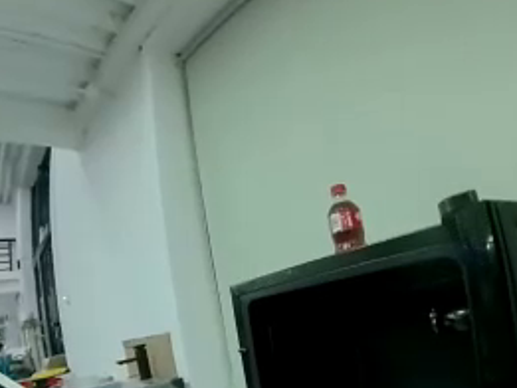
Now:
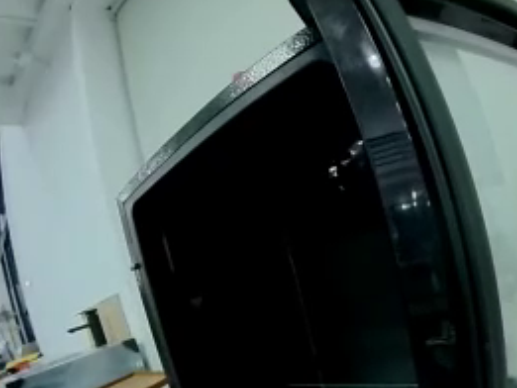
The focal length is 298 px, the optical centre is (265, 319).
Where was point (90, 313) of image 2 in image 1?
[138, 348]
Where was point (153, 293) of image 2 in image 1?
[257, 376]
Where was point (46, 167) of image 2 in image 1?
[102, 197]
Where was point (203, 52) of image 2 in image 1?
[272, 118]
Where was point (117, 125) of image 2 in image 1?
[181, 172]
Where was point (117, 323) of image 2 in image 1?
[165, 361]
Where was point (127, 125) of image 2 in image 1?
[191, 172]
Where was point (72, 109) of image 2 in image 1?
[137, 149]
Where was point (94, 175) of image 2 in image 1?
[156, 218]
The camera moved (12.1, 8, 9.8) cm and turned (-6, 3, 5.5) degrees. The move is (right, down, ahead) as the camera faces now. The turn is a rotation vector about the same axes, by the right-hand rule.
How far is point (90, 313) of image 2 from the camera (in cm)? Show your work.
Same point in image 1: (138, 348)
Lens distortion: too large to triangulate
Depth by eye ~ 123.7 cm
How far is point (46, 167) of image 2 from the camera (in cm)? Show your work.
Same point in image 1: (102, 197)
Lens distortion: too large to triangulate
Depth by eye ~ 146.7 cm
